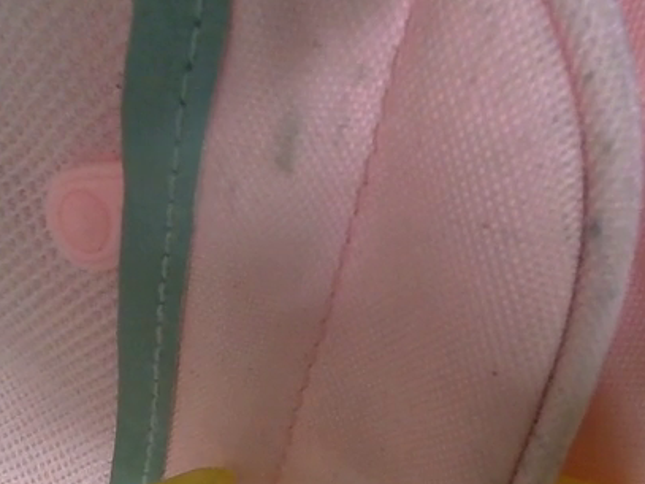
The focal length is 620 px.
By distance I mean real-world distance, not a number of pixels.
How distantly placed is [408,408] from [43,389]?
0.197 ft

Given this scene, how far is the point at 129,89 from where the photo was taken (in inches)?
2.92

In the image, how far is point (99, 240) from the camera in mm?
84

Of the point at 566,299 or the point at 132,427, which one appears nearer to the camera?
the point at 566,299

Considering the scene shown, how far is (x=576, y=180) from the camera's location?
0.190ft

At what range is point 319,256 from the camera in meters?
0.07

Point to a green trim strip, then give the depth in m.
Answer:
(160,172), 0.076 m

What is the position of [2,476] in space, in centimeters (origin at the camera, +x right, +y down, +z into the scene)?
(-5.6, 4.1, 10.8)

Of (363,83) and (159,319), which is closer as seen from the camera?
(363,83)

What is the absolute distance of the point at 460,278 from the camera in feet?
0.21

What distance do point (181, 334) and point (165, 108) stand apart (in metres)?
0.03

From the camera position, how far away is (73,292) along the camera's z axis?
0.09 m

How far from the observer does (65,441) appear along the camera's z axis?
10.2 centimetres

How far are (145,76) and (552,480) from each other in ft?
0.21

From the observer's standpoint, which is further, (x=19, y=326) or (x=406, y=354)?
(x=19, y=326)

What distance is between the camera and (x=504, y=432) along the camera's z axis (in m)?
0.07

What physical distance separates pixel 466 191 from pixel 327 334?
0.03 metres

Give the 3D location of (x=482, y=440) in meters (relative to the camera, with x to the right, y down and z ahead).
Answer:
(0.018, 0.022, 0.068)
